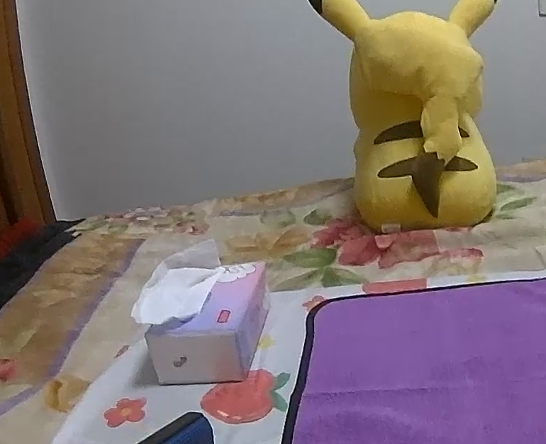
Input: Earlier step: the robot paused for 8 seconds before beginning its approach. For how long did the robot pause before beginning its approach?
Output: 8 seconds
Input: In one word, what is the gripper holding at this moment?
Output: Nothing
Input: From the camera, how far is the flat towel at pixel (467, 358)? Roughly is fine.
Output: It's about 434mm away.
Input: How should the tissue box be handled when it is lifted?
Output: Grip the box gently by its sides to avoid crushing it or pulling out the tissue.
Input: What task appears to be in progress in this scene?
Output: Possibly picking up a tabletop item
